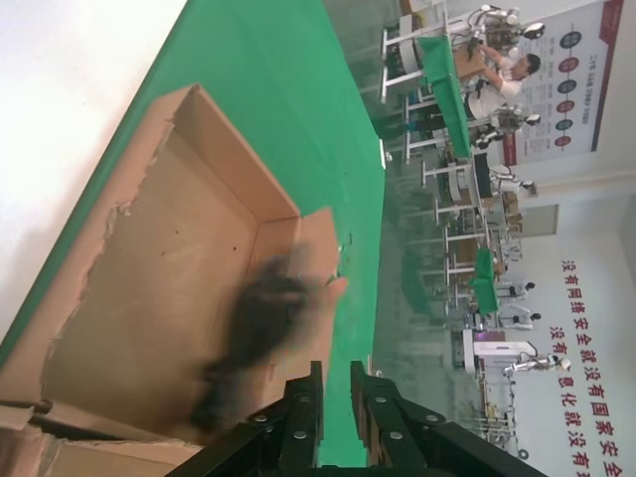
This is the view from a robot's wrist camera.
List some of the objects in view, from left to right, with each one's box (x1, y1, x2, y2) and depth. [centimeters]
open cardboard box: [0, 85, 338, 441], 28.8 cm
green table: [0, 0, 385, 466], 52.2 cm
green table: [418, 36, 471, 158], 353.6 cm
open cardboard box: [453, 46, 486, 81], 384.9 cm
white machine: [462, 329, 538, 375], 488.5 cm
green table: [469, 248, 499, 315], 504.9 cm
wall poster: [502, 0, 624, 165], 456.3 cm

